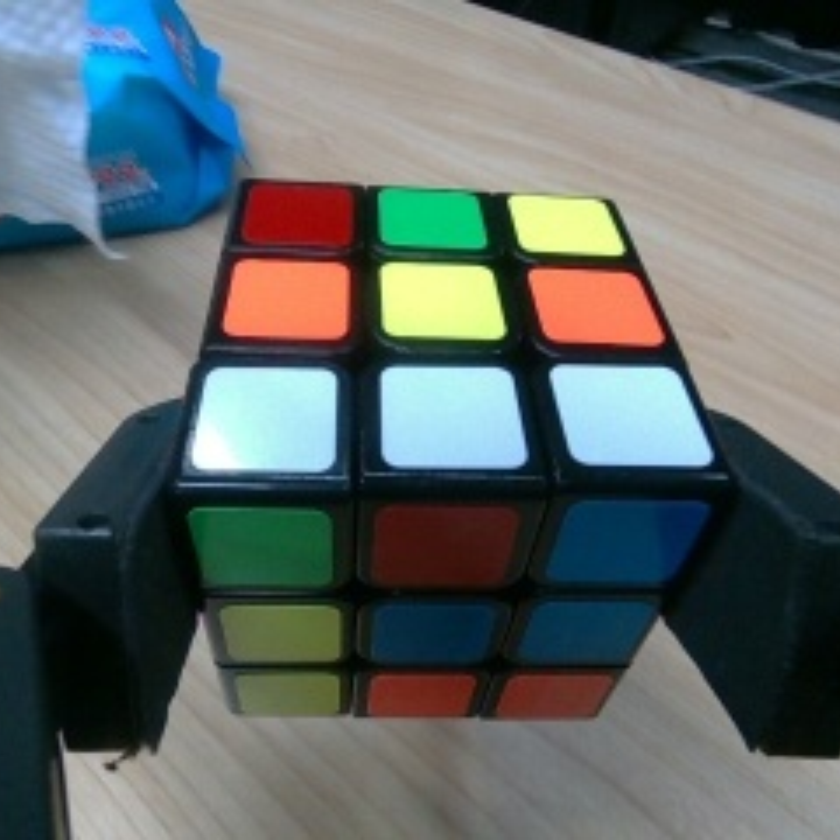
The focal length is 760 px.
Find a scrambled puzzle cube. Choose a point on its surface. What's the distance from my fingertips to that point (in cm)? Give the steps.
Where the fingertips would meet: pixel (409, 463), depth ~ 11.2 cm
Scrambled puzzle cube: pixel (442, 456), depth ~ 6.7 cm
Forward = object depth - fingertip depth = 6.7 - 11.2 = -4.5 cm
Right of the fingertips ~ -0.1 cm
Down from the fingertips ~ -0.3 cm
Straight-line distance = sqrt(forward**2 + right**2 + down**2) = sqrt((-4.5)**2 + (-0.1)**2 + (-0.3)**2) = 4.5 cm
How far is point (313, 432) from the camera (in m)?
0.068
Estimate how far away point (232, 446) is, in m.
0.067
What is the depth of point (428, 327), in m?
0.077
